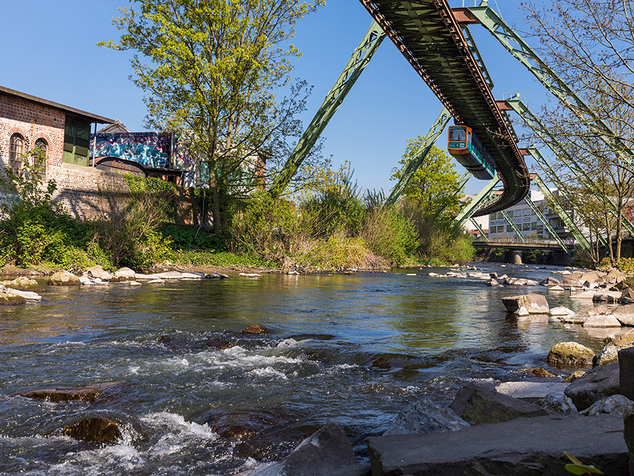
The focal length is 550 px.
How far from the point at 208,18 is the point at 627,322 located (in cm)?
1824

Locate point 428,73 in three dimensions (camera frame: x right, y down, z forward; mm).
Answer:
(4893, -7214, 24264)

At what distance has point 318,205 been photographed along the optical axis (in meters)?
24.7

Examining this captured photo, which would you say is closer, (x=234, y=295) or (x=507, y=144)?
(x=234, y=295)

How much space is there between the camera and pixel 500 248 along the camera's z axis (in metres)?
59.6

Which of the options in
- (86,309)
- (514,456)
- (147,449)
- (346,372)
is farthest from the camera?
(86,309)

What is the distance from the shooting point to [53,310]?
8.85 metres

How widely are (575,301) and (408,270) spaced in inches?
623

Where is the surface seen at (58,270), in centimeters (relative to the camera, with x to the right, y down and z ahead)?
(-663, 84, 1410)

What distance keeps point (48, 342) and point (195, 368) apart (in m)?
2.15

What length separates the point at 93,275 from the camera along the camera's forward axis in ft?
47.1

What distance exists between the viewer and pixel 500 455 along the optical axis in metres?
2.01

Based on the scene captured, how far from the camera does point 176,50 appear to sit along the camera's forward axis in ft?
67.1

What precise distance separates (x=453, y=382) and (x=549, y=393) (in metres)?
1.05

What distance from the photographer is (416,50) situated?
70.9 feet

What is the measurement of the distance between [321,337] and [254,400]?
3.14 metres

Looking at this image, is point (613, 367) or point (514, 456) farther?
point (613, 367)

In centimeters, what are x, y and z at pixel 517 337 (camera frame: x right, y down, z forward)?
(282, 140, 777)

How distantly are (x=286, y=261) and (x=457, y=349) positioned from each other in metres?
15.3

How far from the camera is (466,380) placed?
16.8 feet

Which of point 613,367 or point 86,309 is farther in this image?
point 86,309

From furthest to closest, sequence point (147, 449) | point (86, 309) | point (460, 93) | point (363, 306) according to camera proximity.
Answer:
point (460, 93), point (363, 306), point (86, 309), point (147, 449)

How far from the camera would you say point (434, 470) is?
1.99 m
